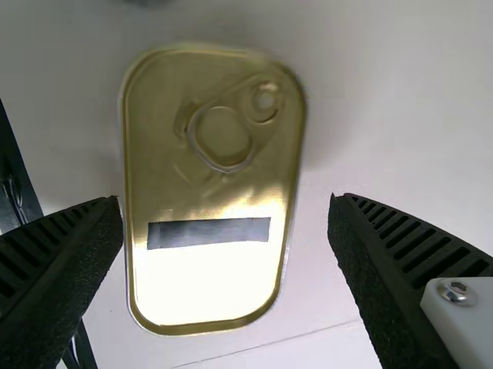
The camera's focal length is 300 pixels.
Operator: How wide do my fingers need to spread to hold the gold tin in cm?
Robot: 8.2 cm.
